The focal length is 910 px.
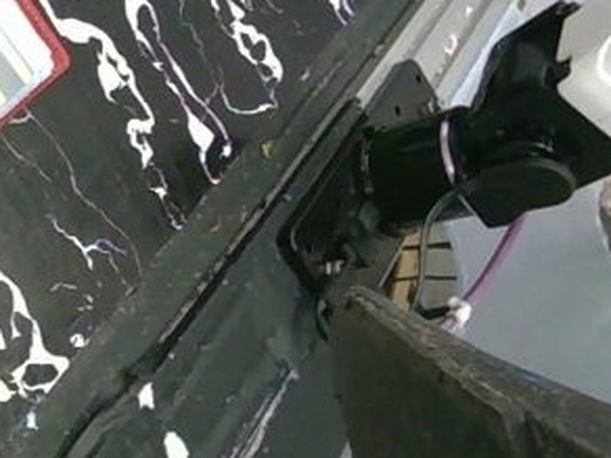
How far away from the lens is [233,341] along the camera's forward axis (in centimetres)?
45.9

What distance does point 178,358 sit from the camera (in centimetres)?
43.0

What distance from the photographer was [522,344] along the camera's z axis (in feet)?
2.23

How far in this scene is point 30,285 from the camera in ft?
1.19

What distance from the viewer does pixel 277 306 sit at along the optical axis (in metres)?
0.49

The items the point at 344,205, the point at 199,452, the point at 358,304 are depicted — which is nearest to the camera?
the point at 358,304

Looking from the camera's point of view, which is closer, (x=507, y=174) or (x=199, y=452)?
(x=199, y=452)

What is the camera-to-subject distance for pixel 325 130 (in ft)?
1.81

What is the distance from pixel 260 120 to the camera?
506 mm

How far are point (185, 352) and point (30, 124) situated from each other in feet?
0.43

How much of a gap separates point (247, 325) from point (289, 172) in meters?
0.10

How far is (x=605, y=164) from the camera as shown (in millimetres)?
471

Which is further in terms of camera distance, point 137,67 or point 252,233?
point 252,233

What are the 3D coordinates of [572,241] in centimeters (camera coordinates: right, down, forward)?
(19.9, 0.9, 77.5)

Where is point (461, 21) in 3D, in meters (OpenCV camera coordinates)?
(0.111, -0.154, 0.713)

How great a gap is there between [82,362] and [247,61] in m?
0.21

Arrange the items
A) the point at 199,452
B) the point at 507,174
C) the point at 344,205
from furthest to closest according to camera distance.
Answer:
the point at 344,205, the point at 507,174, the point at 199,452

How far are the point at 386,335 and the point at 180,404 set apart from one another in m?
0.31

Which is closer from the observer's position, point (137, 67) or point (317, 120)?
point (137, 67)

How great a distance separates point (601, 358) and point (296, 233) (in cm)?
36.5

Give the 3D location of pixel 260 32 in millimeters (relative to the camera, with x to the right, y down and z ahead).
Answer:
(-26, -112, 521)

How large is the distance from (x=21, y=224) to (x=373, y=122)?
0.28 meters

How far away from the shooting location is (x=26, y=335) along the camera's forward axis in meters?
0.36
